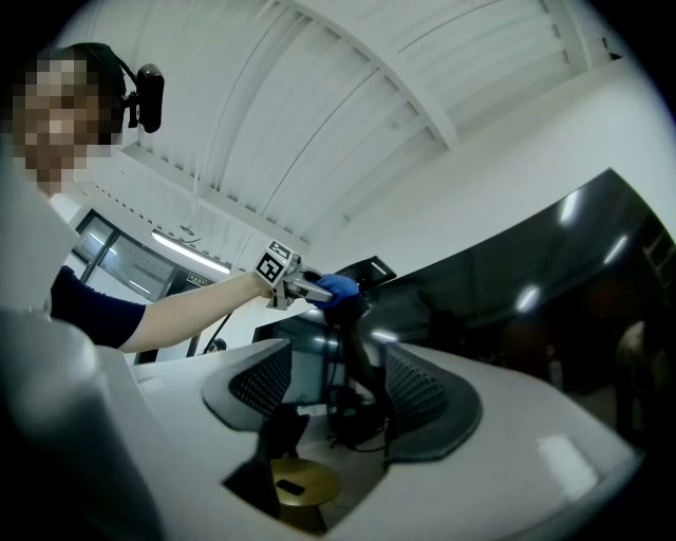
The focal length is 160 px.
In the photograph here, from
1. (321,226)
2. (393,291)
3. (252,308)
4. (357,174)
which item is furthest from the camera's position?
(252,308)

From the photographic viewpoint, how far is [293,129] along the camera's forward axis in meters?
0.94

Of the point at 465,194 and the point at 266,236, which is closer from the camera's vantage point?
the point at 465,194

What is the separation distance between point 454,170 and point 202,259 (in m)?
2.64

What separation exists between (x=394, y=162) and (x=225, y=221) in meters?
1.98

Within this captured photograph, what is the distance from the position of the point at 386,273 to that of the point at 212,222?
2298mm

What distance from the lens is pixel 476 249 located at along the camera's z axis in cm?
18.8

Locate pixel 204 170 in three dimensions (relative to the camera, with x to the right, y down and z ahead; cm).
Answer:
(-133.4, -96.0, 115.8)

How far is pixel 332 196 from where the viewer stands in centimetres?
141.2

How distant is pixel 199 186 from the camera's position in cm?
121.6

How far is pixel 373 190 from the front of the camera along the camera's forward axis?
1329mm

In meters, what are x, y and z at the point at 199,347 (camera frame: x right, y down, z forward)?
(-2.170, 1.233, 1.856)

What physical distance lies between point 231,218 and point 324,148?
44.71 inches

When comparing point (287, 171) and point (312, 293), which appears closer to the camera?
point (312, 293)

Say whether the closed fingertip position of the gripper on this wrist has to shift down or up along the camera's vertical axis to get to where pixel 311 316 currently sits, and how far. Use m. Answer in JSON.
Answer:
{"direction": "down", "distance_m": 0.083}

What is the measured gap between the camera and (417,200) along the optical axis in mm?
917

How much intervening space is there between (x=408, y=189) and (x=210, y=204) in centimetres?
178.5

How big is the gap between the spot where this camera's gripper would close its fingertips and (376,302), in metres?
0.20

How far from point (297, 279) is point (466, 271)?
12.63 inches

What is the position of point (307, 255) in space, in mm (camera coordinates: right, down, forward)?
(-372, -147, 1874)

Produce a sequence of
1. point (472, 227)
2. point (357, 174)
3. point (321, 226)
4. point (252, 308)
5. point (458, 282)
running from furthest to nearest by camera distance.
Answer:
point (252, 308) > point (321, 226) > point (357, 174) > point (472, 227) > point (458, 282)

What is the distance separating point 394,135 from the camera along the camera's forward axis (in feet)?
3.06

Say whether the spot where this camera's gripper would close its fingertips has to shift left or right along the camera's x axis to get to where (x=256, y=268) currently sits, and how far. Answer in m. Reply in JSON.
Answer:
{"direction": "left", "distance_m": 0.175}

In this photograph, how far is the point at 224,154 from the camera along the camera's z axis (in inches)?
41.61

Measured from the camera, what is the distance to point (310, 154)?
1.10m

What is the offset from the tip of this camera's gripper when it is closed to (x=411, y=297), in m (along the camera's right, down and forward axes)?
(0.121, -0.006, 0.132)

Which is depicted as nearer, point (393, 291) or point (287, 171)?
point (393, 291)
